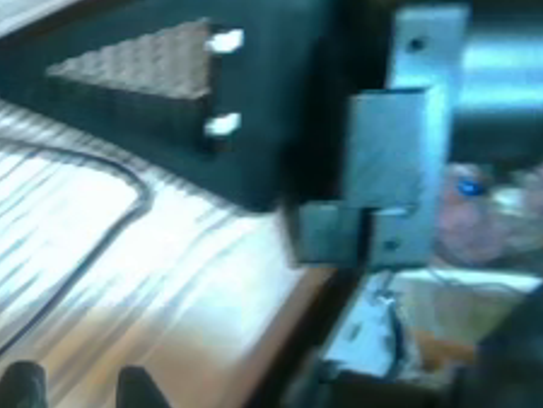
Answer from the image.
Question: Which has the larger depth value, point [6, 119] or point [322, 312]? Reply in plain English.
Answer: Out of point [6, 119] and point [322, 312], the one further from the camera is point [322, 312].

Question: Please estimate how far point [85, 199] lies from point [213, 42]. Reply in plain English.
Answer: A string stretched from point [85, 199] to point [213, 42] would measure 0.171 m.

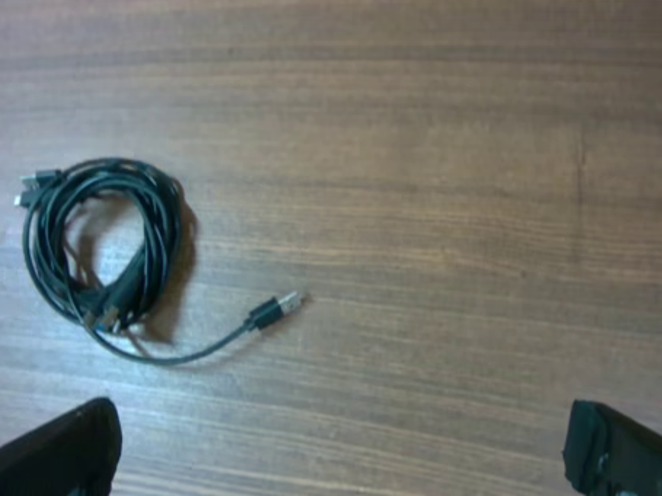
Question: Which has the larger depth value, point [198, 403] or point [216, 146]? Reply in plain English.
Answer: Out of point [198, 403] and point [216, 146], the one further from the camera is point [216, 146].

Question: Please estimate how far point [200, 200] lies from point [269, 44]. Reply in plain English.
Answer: A string stretched from point [200, 200] to point [269, 44] would measure 0.131 m.

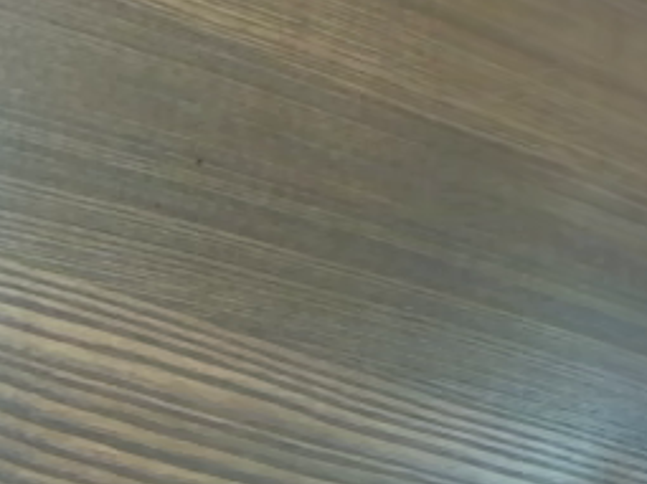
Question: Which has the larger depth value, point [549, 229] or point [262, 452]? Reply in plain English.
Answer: Out of point [549, 229] and point [262, 452], the one further from the camera is point [549, 229].

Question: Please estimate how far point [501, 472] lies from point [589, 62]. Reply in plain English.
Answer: A string stretched from point [501, 472] to point [589, 62] would measure 0.211 m.

